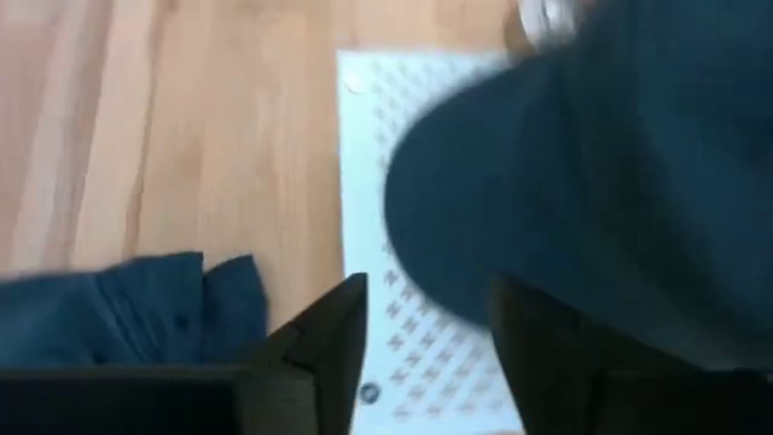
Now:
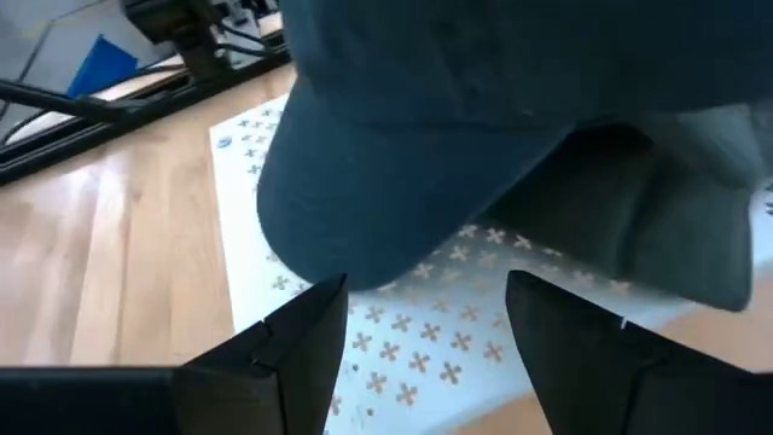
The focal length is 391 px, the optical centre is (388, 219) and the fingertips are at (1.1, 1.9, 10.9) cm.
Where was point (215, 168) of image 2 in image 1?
[341, 114]
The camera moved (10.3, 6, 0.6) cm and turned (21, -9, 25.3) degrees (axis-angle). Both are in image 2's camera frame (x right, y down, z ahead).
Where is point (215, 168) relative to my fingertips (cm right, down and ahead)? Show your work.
In image 1: (341, 114)
Lens distortion: small
Corrected for the turn = (341, 114) rotated by (-21, 9, -25.3) degrees = (394, 272)
Parallax in x = 394 - 215 = 179 px
Pixels from centre = 394 - 388 = 6 px
Depth = (focal length * move right - pixels from centre * move ahead) / parallax = (391 * 10.3 - 6 * 0.6) / 179 = (4027.3 - 3.6) / 179 = 4023.7 / 179 = 22.5 cm
Right of the camera = (x - centre x) * depth / focal length = (215 - 388) * 22.5 / 391 = -10.0 cm
Down from the camera = (y - centre y) * depth / focal length = (168 - 219) * 22.5 / 391 = -2.9 cm
Offset = (right, down, depth) - fingertips = (-10.0, -2.9, 22.5) - (1.1, 1.9, 10.9) = (-11.1, -4.8, 11.6) cm
Between the fingers? no
